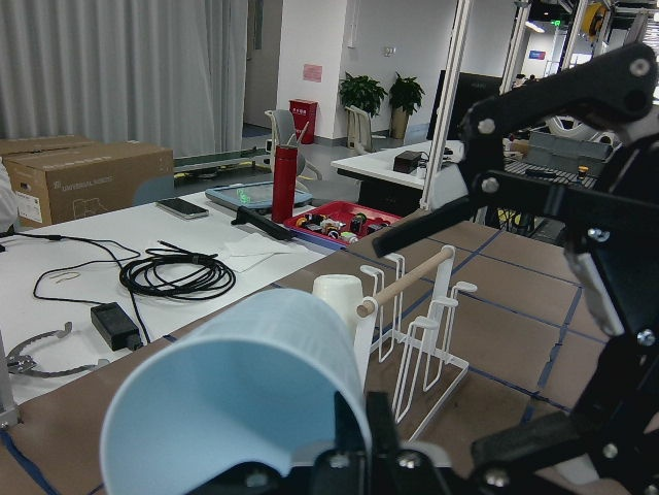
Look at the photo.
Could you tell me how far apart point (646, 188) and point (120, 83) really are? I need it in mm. That's roughly 4096 mm.
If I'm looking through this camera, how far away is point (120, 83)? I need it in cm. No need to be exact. Approximately 365 cm.
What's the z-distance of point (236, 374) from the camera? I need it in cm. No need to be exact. Maybe 20 cm.
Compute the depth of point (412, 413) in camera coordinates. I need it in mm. The camera is 606 mm from point (412, 413).
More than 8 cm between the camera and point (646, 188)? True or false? True.
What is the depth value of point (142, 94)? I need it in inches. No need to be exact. Roughly 150 in from the viewpoint.
